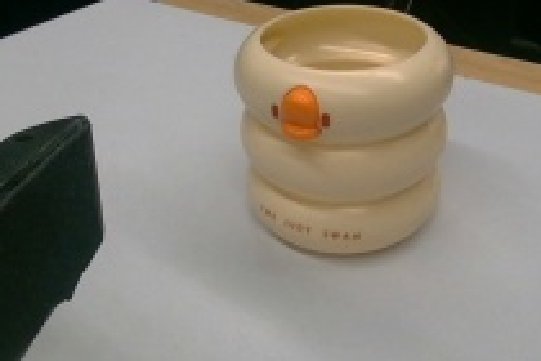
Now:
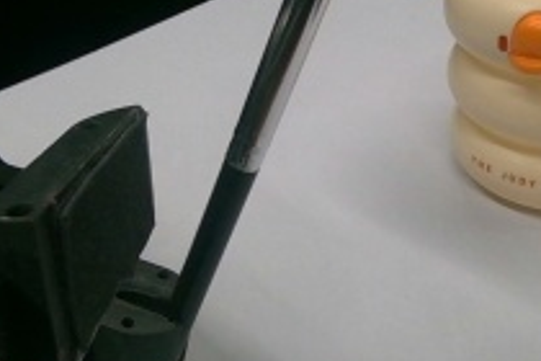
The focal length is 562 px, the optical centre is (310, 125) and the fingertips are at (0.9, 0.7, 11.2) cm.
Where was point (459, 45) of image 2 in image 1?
[247, 108]
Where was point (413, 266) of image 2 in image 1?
[201, 310]
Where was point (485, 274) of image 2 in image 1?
[265, 314]
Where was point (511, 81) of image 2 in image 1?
[287, 142]
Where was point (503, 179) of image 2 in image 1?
[285, 225]
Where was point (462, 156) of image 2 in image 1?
[254, 203]
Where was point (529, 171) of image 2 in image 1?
[306, 219]
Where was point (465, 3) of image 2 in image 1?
[249, 72]
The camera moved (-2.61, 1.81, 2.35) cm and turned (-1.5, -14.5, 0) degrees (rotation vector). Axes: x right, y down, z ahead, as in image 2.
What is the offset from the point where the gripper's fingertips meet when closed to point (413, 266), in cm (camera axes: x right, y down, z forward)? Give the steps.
Same point in image 1: (201, 310)
Lens distortion: small
With the camera's turn undone = (201, 310) rotated by (1.5, 14.5, 0) degrees = (345, 291)
Parallax in x = 345 − 413 = -68 px
Pixels from centre = 345 − 310 = 35 px
Depth = (focal length × move right − pixels from centre × move ahead) ÷ parallax = (562 × (-2.61) − 35 × 2.35) ÷ (-68) = (-1466.82 − 82.25) ÷ (-68) = -1549.07 ÷ (-68) = 22.8 cm
Right of the camera = (x − centre x) × depth ÷ focal length = (413 − 310) × 22.8 ÷ 562 = 4.2 cm
Down from the camera = (y − centre y) × depth ÷ focal length = (266 − 125) × 22.8 ÷ 562 = 5.7 cm
From the fingertips = (right, down, depth) − fingertips = (4.2, 5.7, 22.8) − (0.9, 0.7, 11.2) = (3.3, 5.0, 11.6) cm
Between the fingers? no
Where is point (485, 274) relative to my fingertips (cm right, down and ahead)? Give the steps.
Same point in image 1: (265, 314)
Lens distortion: small
With the camera's turn undone = (265, 314) rotated by (1.5, 14.5, 0) degrees = (408, 300)
Parallax in x = 408 − 485 = -77 px
Pixels from centre = 408 − 310 = 98 px
Depth = (focal length × move right − pixels from centre × move ahead) ÷ parallax = (562 × (-2.61) − 98 × 2.35) ÷ (-77) = (-1466.82 − 230.3) ÷ (-77) = -1697.12 ÷ (-77) = 22.0 cm
Right of the camera = (x − centre x) × depth ÷ focal length = (485 − 310) × 22.0 ÷ 562 = 6.9 cm
Down from the camera = (y − centre y) × depth ÷ focal length = (274 − 125) × 22.0 ÷ 562 = 5.8 cm
From the fingertips = (right, down, depth) − fingertips = (6.9, 5.8, 22.0) − (0.9, 0.7, 11.2) = (6.0, 5.1, 10.8) cm
Between the fingers? no
